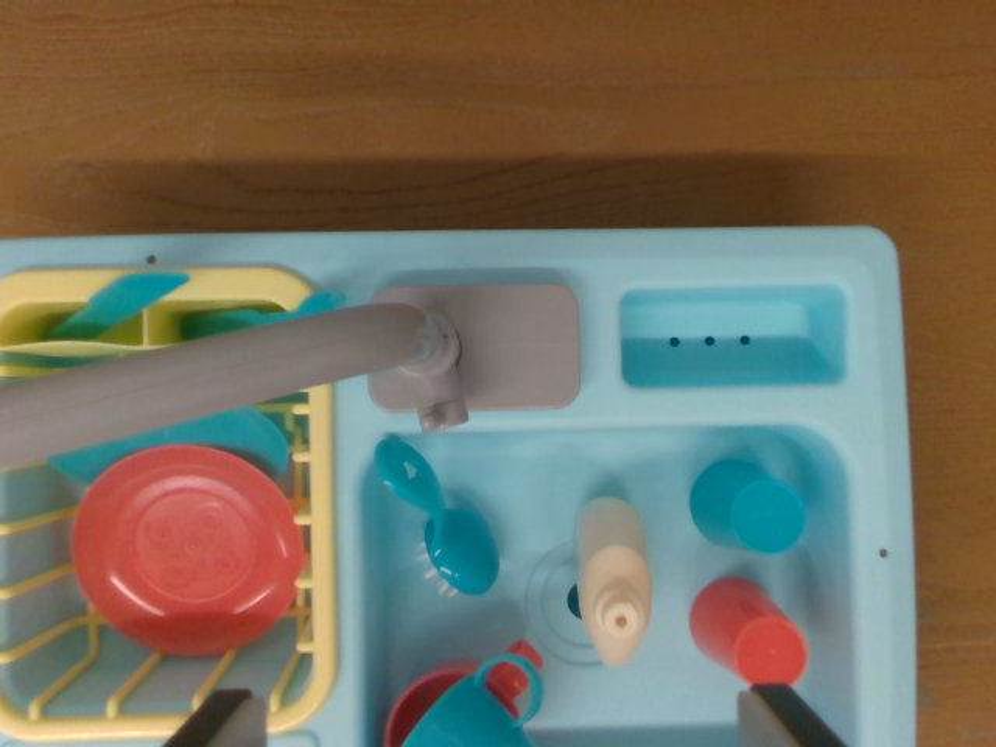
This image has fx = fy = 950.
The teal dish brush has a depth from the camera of 411 millimetres.
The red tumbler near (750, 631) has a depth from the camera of 393 millimetres.
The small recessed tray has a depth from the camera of 430 millimetres.
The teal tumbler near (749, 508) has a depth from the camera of 394 millimetres.
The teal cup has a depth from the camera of 384 millimetres.
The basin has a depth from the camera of 397 millimetres.
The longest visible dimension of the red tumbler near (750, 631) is 59 millimetres.
